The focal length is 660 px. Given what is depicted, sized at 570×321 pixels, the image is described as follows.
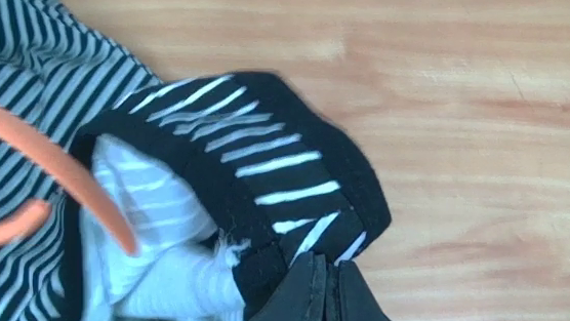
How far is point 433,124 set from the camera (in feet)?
1.371

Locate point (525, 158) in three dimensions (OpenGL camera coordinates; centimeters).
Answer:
(15.2, 0.1, -40.8)

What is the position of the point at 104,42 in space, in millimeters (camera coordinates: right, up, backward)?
(-111, 72, -422)

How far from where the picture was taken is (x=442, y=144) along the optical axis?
0.414 metres

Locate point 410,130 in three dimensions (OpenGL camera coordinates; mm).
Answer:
(81, 18, -418)

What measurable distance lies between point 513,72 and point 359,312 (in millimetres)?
355

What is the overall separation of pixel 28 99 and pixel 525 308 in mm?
324

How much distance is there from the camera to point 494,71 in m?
0.425

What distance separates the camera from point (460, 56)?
429mm

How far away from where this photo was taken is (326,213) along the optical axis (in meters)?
0.154

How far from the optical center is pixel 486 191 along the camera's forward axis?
1.327 ft

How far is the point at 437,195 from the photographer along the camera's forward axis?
0.406 m

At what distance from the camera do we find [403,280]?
393 mm

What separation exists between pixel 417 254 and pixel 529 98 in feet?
0.412

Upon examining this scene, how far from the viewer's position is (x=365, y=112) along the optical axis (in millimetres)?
423
